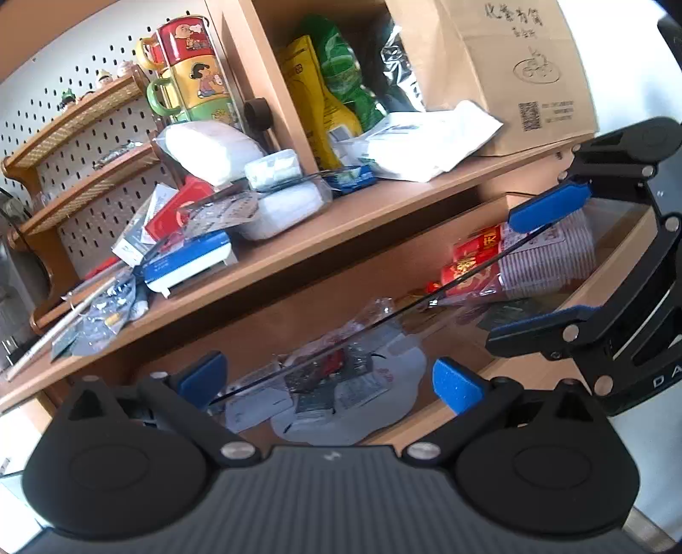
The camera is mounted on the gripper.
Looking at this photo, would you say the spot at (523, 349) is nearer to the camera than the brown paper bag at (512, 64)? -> Yep.
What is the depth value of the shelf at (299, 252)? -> 0.223 meters.
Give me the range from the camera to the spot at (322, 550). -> 0.034 meters.
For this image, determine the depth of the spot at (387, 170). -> 0.308 meters.
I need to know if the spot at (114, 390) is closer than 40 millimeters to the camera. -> Nope.
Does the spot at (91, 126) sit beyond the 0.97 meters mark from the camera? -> Nope.
